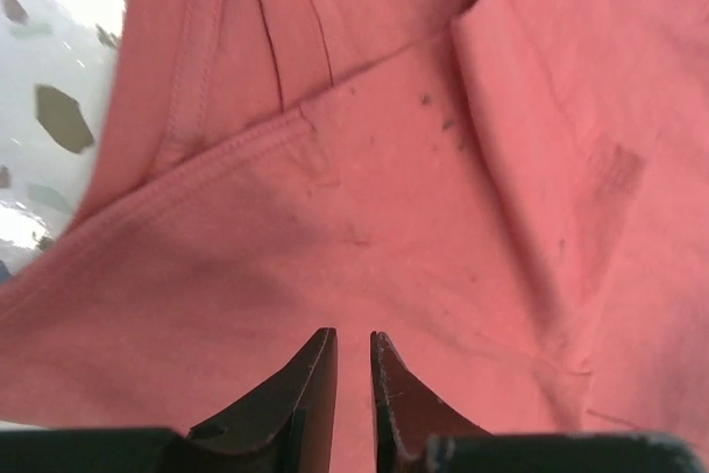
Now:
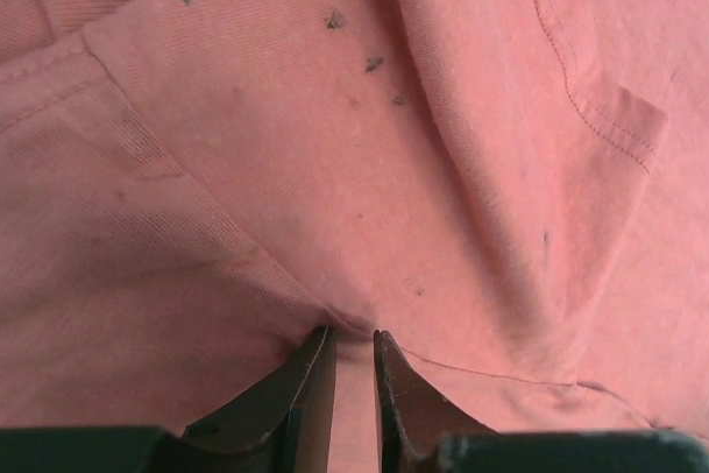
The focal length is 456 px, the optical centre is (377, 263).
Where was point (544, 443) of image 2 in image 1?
on the gripper
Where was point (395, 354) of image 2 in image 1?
on the gripper
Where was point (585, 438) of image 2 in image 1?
on the gripper
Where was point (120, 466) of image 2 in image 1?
on the gripper
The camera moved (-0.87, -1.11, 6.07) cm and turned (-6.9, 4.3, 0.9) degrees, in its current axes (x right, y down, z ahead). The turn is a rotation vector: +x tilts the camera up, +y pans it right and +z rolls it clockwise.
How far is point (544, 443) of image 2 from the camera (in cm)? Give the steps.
Match in image 1: it moves with the camera, so can't triangulate
Depth by eye ≈ 3.3 cm
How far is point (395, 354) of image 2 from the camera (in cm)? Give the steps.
Match in image 1: it moves with the camera, so can't triangulate
Depth by eye ≈ 11.7 cm
